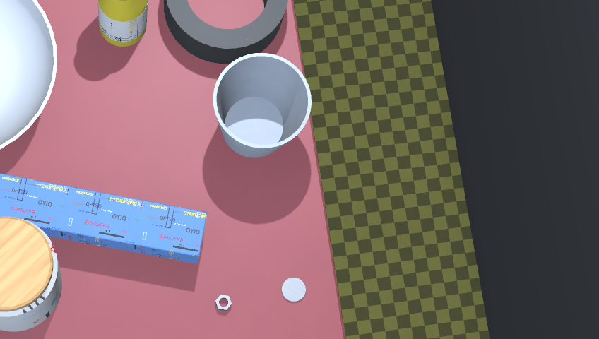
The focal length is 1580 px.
Q: The coin at pixel (293, 289) to the cup at pixel (261, 103), how far in m? Leave out the unit.
A: 0.17
Q: Estimate depth: the cup at pixel (261, 103). (Unit: m) Leave out the unit.
A: 1.46
Q: Guess how far the nut at pixel (227, 299) is from the lens. (Unit: m) Leave out the unit.
A: 1.41
Q: Calculate the distance from the surface at (318, 119) to the nut at pixel (227, 299). (Unit: m) Leave out the unit.
A: 0.83
Q: For the surface at (318, 119) and the surface at (200, 39), which is farther from the camera?
A: surface at (318, 119)
Q: how about the surface at (111, 250), is it farther than 0.7 meters from the camera
A: yes
Q: Compute the depth of the surface at (118, 328) in camera coordinates. (Unit: m) Leave out the unit.
A: 1.40
